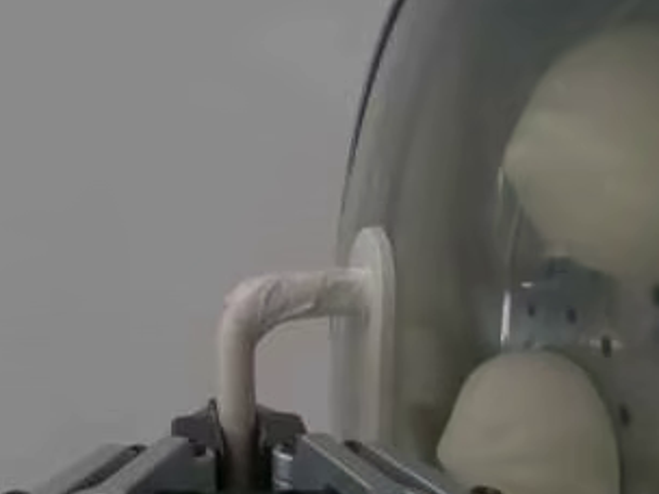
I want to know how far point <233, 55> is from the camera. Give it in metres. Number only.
0.476
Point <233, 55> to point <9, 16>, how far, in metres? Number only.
0.149
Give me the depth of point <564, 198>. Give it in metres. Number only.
0.227
